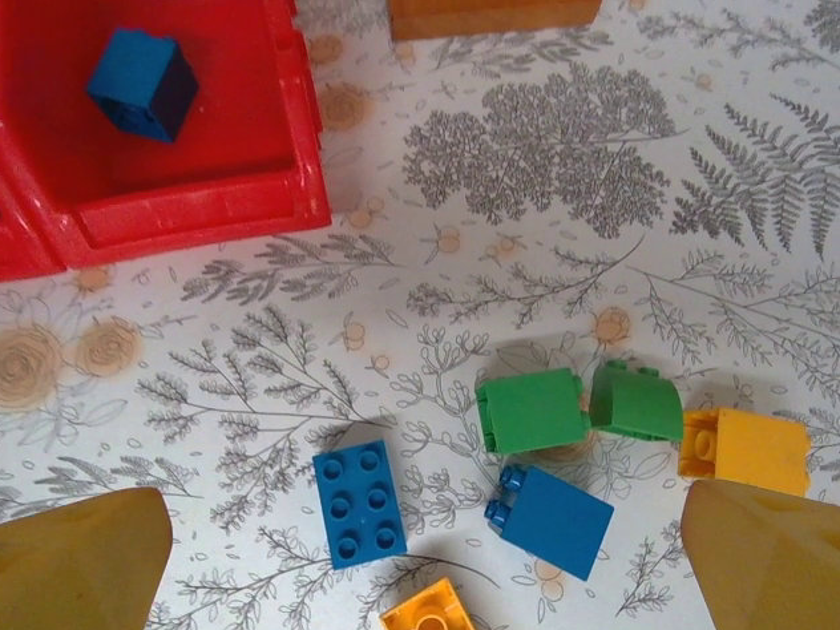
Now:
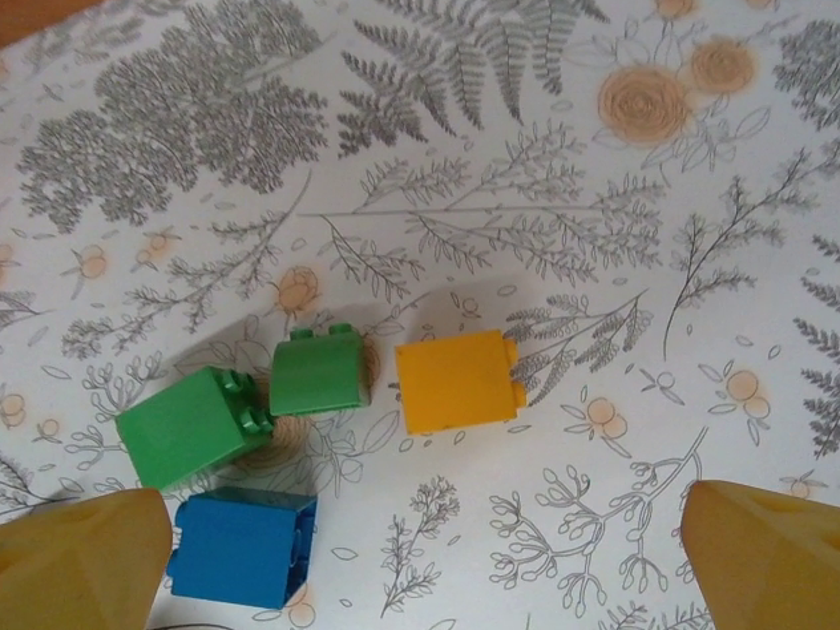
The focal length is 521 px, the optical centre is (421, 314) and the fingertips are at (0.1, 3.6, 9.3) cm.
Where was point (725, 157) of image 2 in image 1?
out of view
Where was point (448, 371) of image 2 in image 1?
[759, 442]
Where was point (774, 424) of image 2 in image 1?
out of view
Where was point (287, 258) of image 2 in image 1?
[609, 297]
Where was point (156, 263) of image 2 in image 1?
[501, 261]
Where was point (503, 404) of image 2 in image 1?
[796, 484]
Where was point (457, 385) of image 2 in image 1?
[763, 455]
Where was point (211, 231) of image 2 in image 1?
[553, 252]
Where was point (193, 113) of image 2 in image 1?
[559, 150]
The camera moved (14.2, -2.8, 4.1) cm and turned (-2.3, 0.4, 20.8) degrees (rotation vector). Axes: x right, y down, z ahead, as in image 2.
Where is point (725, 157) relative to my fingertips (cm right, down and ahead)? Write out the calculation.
In image 1: out of view, so can't triangulate
Depth by eye ~ 22.6 cm
Right of the camera ~ 13.4 cm
Down from the camera ~ -6.9 cm
From the fingertips = (right, down, depth) - fingertips = (13.4, -6.9, 22.6) - (0.1, 3.6, 9.3) = (13.3, -10.5, 13.3) cm
If I closed now, would that point be between the fingertips? no
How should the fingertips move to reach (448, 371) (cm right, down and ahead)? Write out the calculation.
In image 1: (759, 442)
Lens distortion: small
Corrected for the turn = (759, 442) rotated by (2.3, -0.4, -20.8) degrees = (772, 294)
Disparity in x = 772 - 448 = 324 px
Pixels from centre = 772 - 421 = 351 px
Depth = (focal length * move right - pixels from centre * move ahead) / disparity = (521 * 14.2 - 351 * 4.1) / 324 = (7398.2 - 1439.1) / 324 = 5959.1 / 324 = 18.4 cm
Right of the camera = (x - centre x) * depth / focal length = (448 - 421) * 18.4 / 521 = 1.0 cm
Down from the camera = (y - centre y) * depth / focal length = (371 - 314) * 18.4 / 521 = 2.0 cm
From the fingertips = (right, down, depth) - fingertips = (1.0, 2.0, 18.4) - (0.1, 3.6, 9.3) = (0.9, -1.6, 9.1) cm
If I closed now, would that point be between the fingertips? no
